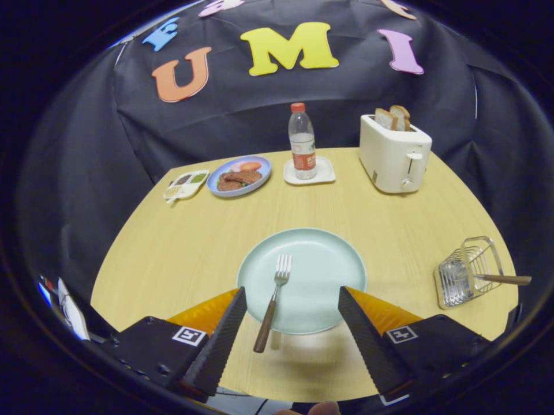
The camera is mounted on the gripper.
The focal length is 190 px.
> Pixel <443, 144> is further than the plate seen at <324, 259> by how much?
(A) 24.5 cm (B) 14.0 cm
A
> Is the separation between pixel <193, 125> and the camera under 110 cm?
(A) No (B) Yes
B
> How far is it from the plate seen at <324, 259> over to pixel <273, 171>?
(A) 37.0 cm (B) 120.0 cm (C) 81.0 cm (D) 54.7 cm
A
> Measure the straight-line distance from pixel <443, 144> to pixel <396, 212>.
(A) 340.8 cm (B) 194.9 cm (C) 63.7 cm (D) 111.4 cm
C
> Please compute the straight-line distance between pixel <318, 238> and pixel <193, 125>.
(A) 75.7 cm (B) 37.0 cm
A
